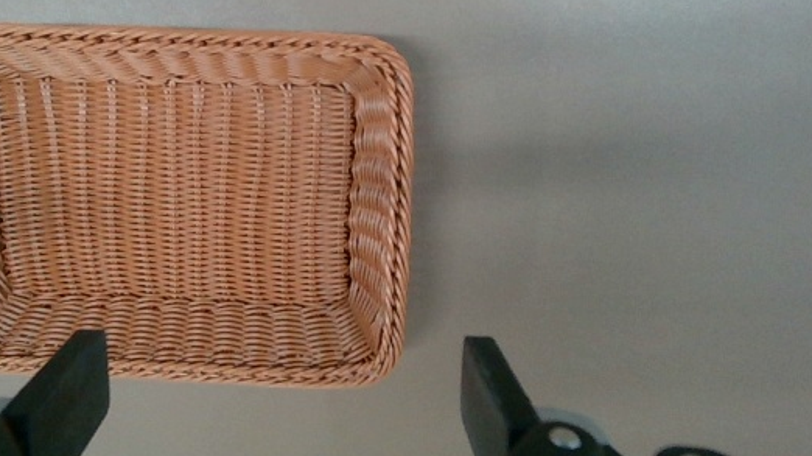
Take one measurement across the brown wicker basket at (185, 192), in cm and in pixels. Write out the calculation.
Real size: about 24.4 cm
Edge pixels: (140, 376), (153, 29)
Size in pixels = sqrt((153 - 140)^2 + (376 - 29)^2) = 347 px
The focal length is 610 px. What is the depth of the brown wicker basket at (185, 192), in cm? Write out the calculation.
Distance = focal length * real size / size in pixels = 610 * 24.4 / 347 = 42.9 cm
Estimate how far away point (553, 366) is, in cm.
48.8
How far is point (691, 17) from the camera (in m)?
0.44
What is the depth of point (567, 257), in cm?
47.2
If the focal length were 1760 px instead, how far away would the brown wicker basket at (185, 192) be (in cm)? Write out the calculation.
Distance = focal length * real size / size in pixels = 1760 * 24.4 / 347 = 123.8 cm
